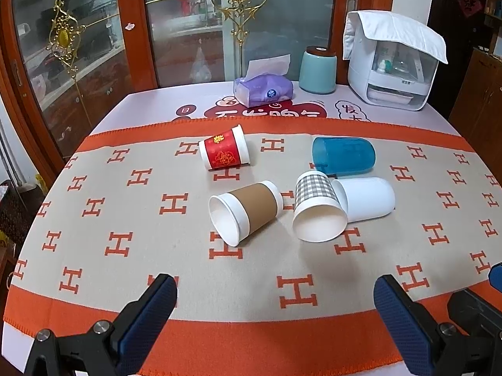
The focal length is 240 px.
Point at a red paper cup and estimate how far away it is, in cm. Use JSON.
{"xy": [225, 150], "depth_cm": 38.3}
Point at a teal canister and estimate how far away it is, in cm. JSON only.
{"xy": [318, 69], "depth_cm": 59.2}
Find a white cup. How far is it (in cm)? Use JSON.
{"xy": [363, 197], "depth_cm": 32.2}
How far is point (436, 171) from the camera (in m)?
0.454
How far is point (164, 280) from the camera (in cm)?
10.0
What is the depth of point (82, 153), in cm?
46.2
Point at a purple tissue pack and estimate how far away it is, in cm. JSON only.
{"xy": [266, 88], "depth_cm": 55.9}
